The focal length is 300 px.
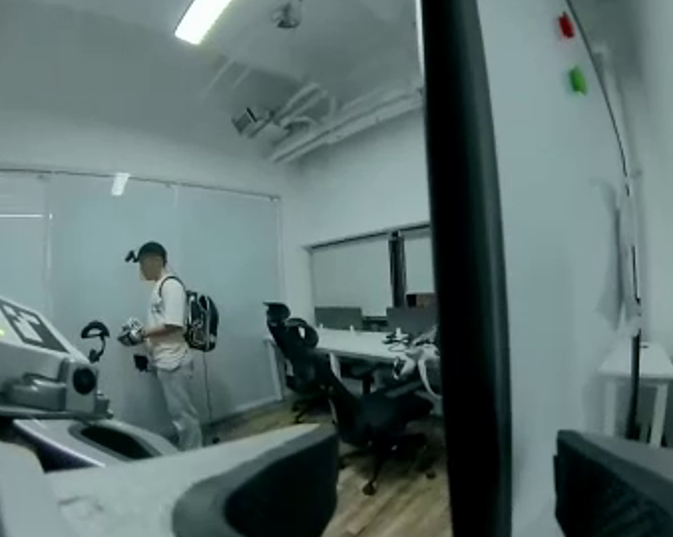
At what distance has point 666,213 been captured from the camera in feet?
3.69

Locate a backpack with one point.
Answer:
(204, 323)

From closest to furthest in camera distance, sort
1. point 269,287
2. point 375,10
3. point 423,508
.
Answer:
point 423,508, point 375,10, point 269,287

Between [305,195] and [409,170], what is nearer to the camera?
[409,170]

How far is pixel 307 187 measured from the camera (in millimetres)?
3941

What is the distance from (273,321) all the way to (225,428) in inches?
48.15

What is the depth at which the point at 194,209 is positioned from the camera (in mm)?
3278

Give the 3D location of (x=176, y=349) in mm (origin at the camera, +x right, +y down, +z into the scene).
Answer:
(-1183, 555, 2187)

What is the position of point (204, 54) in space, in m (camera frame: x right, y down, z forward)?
(-1.618, -2.330, 3.109)

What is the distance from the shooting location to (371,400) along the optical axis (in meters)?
1.81

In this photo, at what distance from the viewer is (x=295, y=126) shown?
344.1 centimetres

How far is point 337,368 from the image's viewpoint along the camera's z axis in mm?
2660

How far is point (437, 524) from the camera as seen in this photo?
1221 millimetres

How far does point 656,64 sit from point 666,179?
0.75 metres

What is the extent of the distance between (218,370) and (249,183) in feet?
6.92

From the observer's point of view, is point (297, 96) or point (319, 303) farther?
point (319, 303)

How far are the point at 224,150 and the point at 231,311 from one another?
5.894 ft

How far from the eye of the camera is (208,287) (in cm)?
330.6
